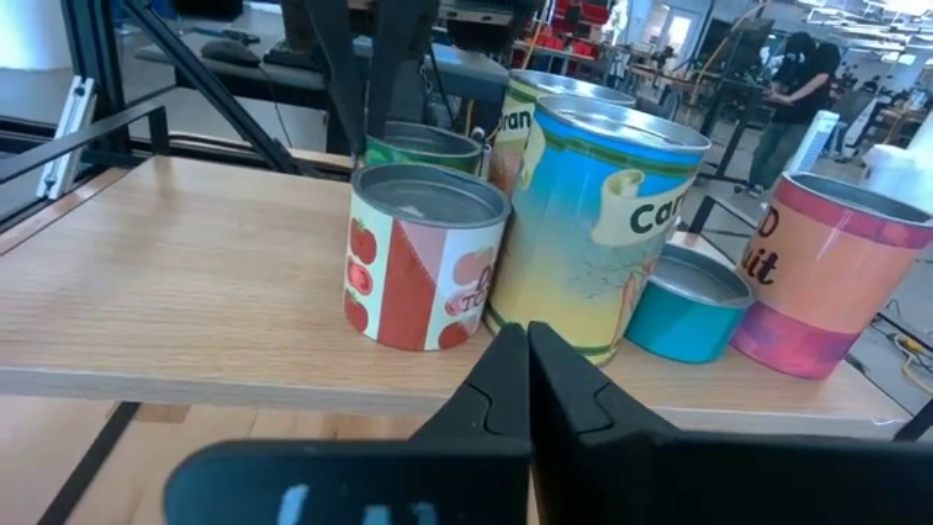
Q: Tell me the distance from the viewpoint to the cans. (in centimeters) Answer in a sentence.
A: It's about 17 centimeters away.
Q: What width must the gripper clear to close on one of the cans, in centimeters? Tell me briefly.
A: About 6 centimeters.
